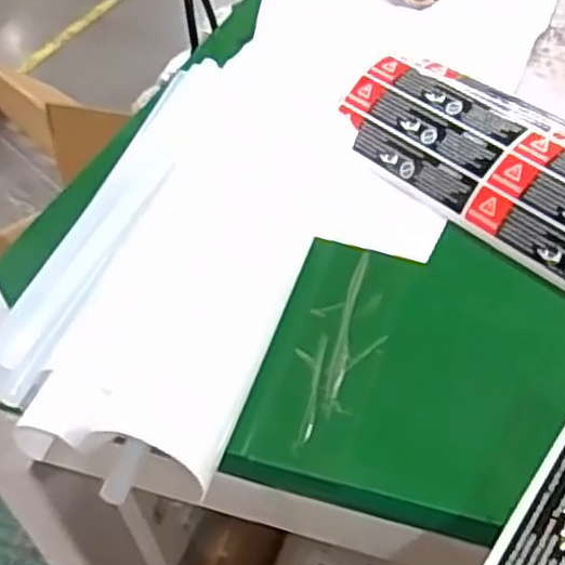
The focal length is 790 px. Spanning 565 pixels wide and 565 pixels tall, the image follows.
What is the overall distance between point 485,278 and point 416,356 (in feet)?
0.205

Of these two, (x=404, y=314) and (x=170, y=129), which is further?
(x=170, y=129)

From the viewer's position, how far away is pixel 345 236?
0.441 m

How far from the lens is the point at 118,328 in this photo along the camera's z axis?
0.377 metres

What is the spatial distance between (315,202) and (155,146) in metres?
0.116

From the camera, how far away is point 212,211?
44.9 cm

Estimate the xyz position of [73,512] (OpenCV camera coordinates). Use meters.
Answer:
(-0.130, 0.143, 0.531)

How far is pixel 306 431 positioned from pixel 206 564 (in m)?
0.619

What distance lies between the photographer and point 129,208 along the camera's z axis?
455mm

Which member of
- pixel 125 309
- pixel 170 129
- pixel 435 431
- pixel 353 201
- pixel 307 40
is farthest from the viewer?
pixel 307 40

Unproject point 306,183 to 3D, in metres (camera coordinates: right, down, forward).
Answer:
(0.015, -0.059, 0.469)

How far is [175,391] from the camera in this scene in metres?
0.357

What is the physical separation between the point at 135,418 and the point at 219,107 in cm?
25.1

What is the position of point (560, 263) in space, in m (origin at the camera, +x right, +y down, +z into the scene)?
(0.143, -0.009, 0.398)

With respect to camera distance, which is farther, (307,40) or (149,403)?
(307,40)

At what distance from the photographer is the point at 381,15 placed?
59.9 centimetres

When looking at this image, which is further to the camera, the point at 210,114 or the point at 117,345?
the point at 210,114

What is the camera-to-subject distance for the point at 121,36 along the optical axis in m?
2.583

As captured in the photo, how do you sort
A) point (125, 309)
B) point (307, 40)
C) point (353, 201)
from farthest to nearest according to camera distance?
point (307, 40) > point (353, 201) > point (125, 309)

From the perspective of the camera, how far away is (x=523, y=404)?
0.353 metres

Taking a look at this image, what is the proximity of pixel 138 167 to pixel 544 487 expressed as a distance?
31.6cm

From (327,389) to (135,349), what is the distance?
89mm

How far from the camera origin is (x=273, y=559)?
3.536 feet
